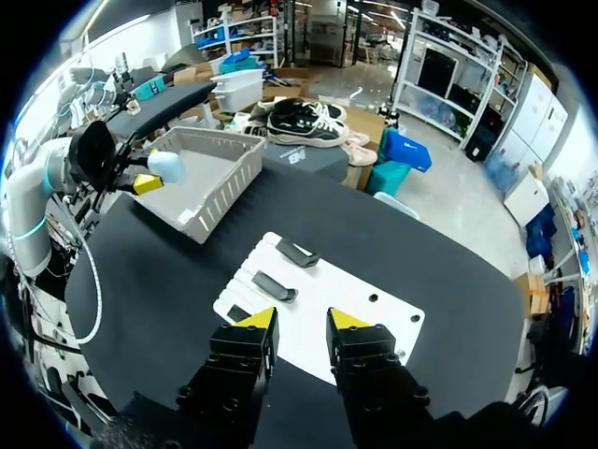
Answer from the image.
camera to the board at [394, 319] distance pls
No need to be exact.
About 26 centimetres

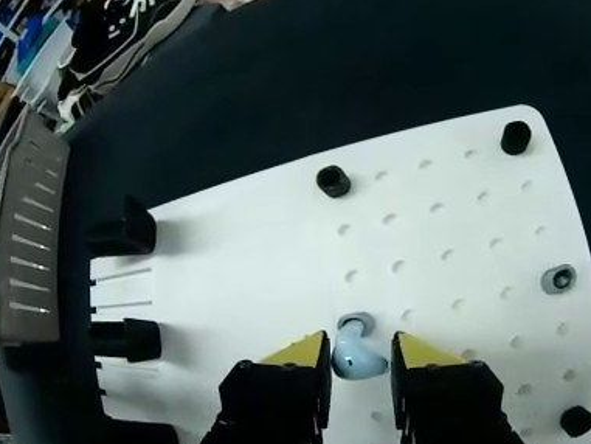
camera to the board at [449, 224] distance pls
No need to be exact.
About 12 centimetres

